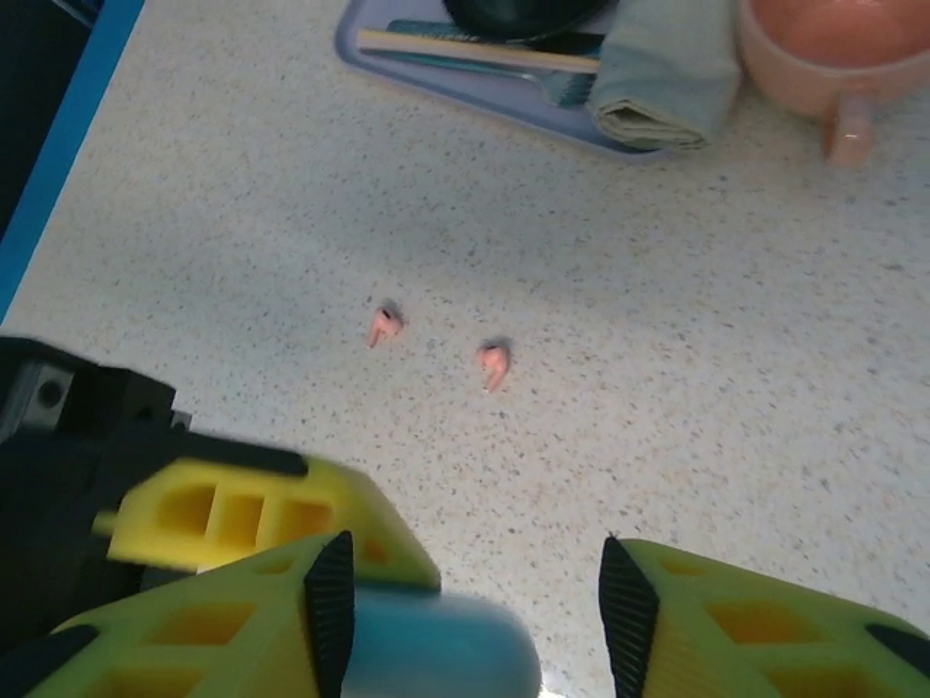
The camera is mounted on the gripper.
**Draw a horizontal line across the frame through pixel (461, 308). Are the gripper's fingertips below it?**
yes

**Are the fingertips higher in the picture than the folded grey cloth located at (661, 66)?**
no

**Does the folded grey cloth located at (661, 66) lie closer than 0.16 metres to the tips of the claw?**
no

